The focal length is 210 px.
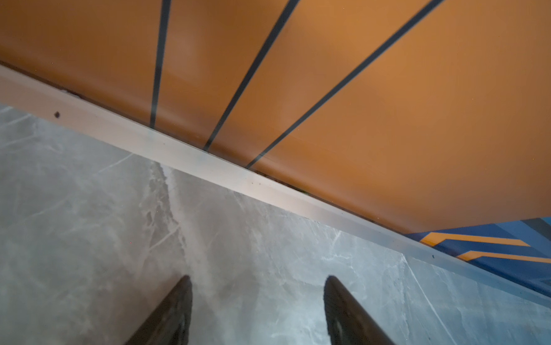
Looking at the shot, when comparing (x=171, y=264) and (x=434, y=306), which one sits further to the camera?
(x=434, y=306)

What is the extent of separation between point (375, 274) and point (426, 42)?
155 mm

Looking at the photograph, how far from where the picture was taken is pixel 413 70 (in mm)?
86

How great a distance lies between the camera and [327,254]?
0.15 m

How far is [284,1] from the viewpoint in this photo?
69mm

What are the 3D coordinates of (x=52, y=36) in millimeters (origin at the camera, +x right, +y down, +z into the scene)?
(-101, -57, 85)

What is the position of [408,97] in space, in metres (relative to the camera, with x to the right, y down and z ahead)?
(0.058, -0.031, 0.097)

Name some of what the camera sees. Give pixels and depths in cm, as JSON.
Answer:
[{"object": "bare grey marble bench", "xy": [64, 245], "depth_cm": 7.9}]

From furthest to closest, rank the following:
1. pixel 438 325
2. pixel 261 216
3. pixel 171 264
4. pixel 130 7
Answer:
1. pixel 438 325
2. pixel 261 216
3. pixel 171 264
4. pixel 130 7

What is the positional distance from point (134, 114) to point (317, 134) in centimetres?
11.3

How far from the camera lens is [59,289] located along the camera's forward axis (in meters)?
0.07

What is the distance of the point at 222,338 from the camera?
0.10m

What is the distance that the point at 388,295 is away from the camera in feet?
0.57

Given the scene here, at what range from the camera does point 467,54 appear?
7.9cm

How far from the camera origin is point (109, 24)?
7.9cm

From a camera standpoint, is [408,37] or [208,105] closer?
[408,37]

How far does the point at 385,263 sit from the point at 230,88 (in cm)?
17.9

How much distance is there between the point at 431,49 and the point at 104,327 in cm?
15.8
